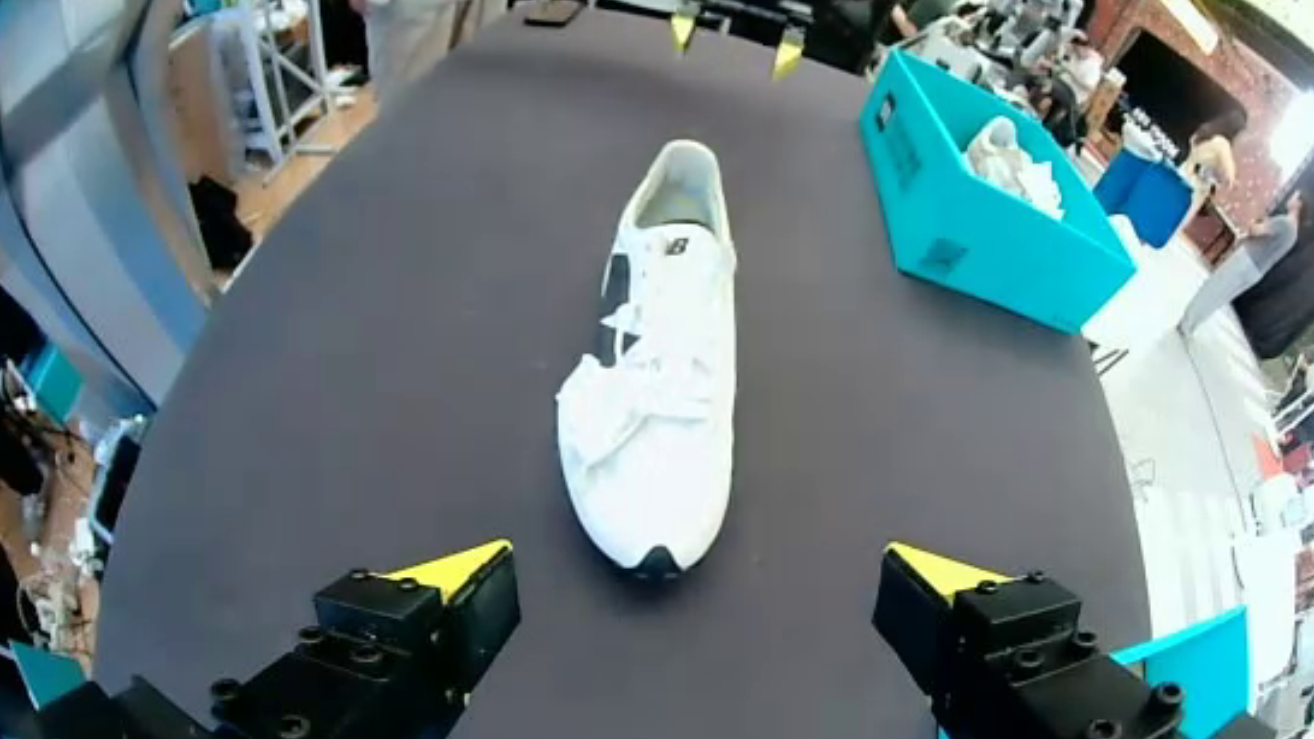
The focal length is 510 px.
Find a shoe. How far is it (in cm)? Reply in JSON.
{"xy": [648, 403], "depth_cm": 27.1}
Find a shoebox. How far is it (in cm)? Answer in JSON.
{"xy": [963, 234], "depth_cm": 45.5}
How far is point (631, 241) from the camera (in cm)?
31.5
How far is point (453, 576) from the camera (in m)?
0.09
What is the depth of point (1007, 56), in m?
3.35
